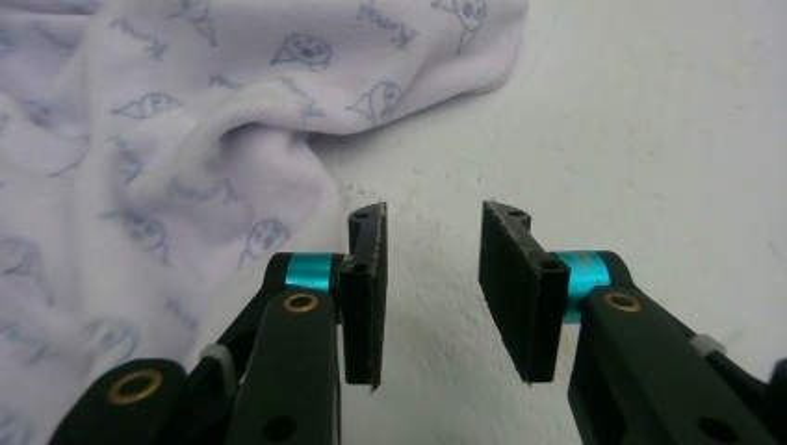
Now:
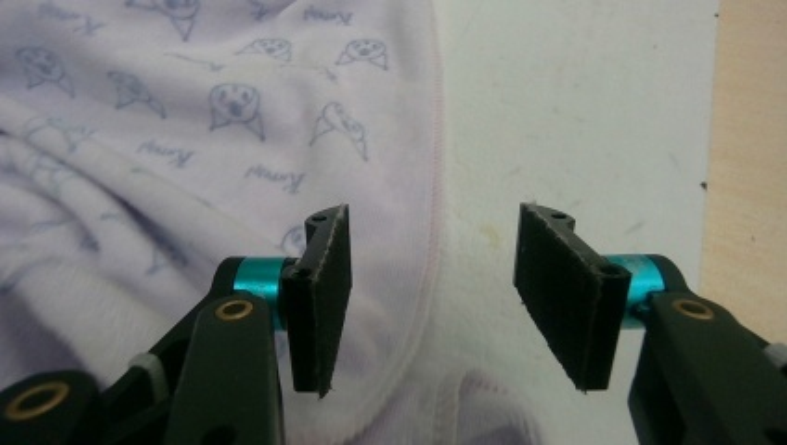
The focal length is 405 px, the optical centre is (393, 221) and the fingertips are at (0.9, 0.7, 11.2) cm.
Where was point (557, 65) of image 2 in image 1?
[629, 129]
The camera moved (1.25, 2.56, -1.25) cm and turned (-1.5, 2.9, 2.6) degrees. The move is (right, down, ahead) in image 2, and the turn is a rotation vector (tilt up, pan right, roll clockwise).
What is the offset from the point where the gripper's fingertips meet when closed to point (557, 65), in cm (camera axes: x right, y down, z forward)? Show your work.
Match in image 1: (629, 129)
Lens distortion: small
Corrected for the turn = (629, 129) rotated by (1.5, -2.9, -2.6) degrees = (599, 110)
Parallax in y = 110 − 65 = 45 px
Pixels from centre = 110 − 221 = -111 px
Depth = (focal length × move down − pixels from centre × move ahead) ÷ parallax = (405 × 2.56 − (-111) × (-1.25)) ÷ 45 = (1036.8 − 138.75) ÷ 45 = 898.05 ÷ 45 = 20.0 cm
Right of the camera = (x − centre x) × depth ÷ focal length = (557 − 393) × 20.0 ÷ 405 = 8.1 cm
Down from the camera = (y − centre y) × depth ÷ focal length = (65 − 221) × 20.0 ÷ 405 = -7.7 cm
From the fingertips = (right, down, depth) − fingertips = (8.1, -7.7, 20.0) − (0.9, 0.7, 11.2) = (7.2, -8.4, 8.8) cm
Between the fingers? no
